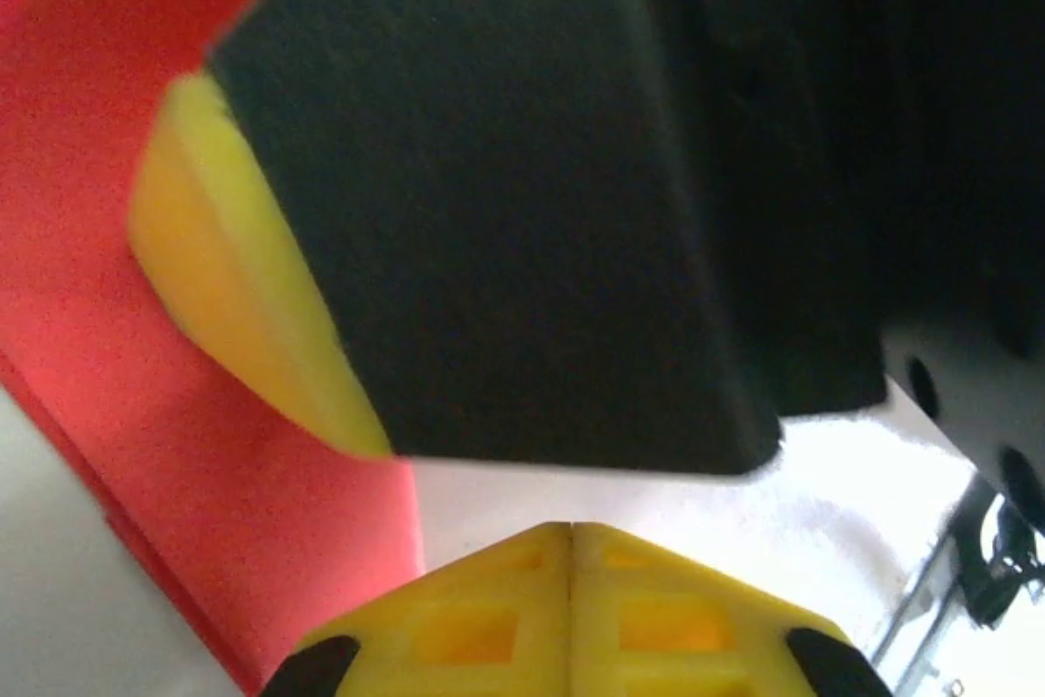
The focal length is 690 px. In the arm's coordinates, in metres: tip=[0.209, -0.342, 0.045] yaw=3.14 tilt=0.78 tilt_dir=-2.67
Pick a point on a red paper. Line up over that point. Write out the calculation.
Red paper: at (266, 531)
Spot straight below the gripper: (454, 495)
Offset right in the picture ≈ -0.031 m
Offset up in the picture ≈ 0.004 m
Picture right, in the arm's axes = (cos(yaw), sin(yaw)) = (cos(3.14), sin(3.14)) = (-1.000, 0.002)
Picture up, in the arm's axes = (-sin(yaw), cos(yaw)) = (-0.002, -1.000)
Move = offset right × picture right + offset up × picture up = -0.031 × (-1.000, 0.002) + 0.004 × (-0.002, -1.000) = (0.031, -0.004) m
Target = tip + move = (0.209, -0.342) + (0.031, -0.004) = (0.240, -0.346) m
Distance to move = √(0.031² + (-0.004)²) = 0.031 m
Already lined up (within 0.02 m)? 0.031 ≥ 0.02, so no
